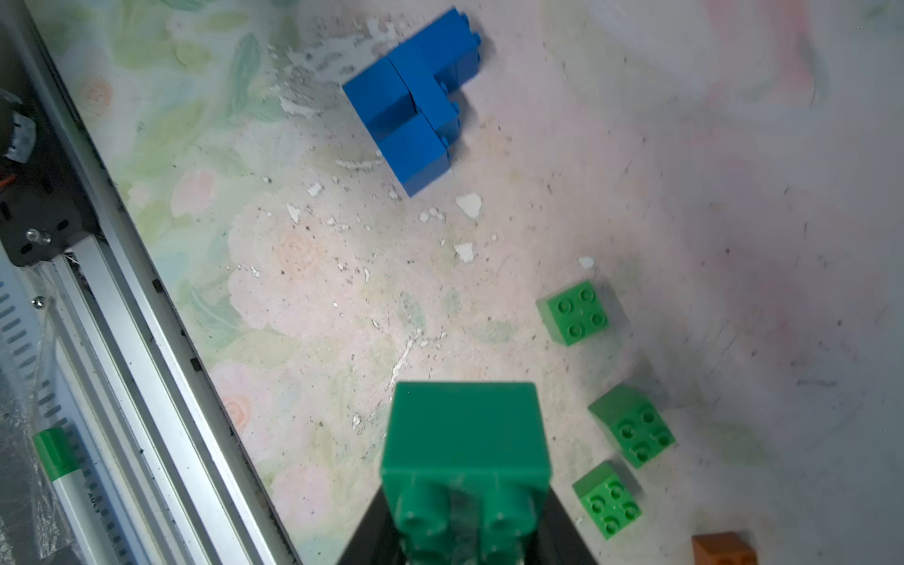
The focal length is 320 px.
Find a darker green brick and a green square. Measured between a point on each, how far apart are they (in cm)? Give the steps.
Darker green brick: pixel (607, 501), depth ≈ 22.4 cm
Green square: pixel (572, 314), depth ≈ 21.2 cm
Offset across the image ≈ 12.6 cm
Depth offset = 22.4 - 21.2 = 1.2 cm
Total distance = √(offset across the image² + depth offset²) = √(12.6² + 1.2²) = 12.7 cm
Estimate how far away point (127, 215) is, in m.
0.279
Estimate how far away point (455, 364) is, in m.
0.250
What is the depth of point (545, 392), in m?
0.246
